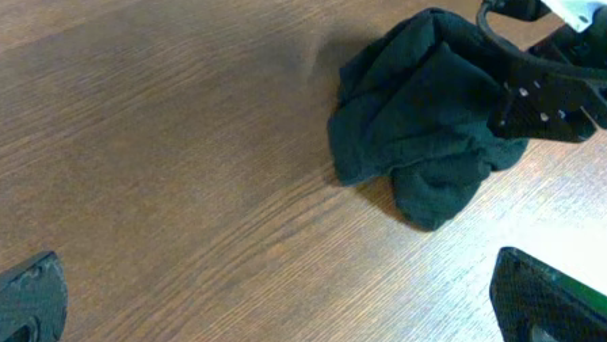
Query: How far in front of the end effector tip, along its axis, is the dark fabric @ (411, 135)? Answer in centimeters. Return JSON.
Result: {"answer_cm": 26.1}
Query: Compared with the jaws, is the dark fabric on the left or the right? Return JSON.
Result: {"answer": "right"}
